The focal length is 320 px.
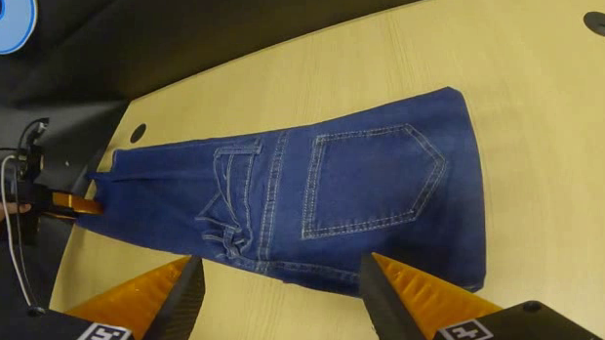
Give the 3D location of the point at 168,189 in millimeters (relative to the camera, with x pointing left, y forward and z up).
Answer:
(198, 437, -37)

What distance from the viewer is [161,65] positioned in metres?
0.51

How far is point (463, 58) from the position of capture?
1.029ft

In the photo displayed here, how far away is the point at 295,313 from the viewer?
27.4 cm

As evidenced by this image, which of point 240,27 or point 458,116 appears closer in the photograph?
point 458,116

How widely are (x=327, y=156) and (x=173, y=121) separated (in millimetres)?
356

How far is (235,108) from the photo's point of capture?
46.2 centimetres

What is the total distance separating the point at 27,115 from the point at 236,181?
27.56 inches

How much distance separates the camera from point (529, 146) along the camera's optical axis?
0.24 meters

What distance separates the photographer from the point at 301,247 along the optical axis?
0.27 metres

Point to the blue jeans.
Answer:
[334, 193]

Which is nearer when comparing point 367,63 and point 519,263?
point 519,263

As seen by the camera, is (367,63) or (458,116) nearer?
(458,116)

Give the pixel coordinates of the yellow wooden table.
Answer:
(578,152)

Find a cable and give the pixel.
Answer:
(9, 228)

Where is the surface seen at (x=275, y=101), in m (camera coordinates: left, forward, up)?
(0.037, 0.430, 0.110)

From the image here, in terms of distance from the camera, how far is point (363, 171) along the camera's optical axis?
278mm

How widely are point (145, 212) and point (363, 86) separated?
378 millimetres

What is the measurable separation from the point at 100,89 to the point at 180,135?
263 millimetres

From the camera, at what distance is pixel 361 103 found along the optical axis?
36.3 cm
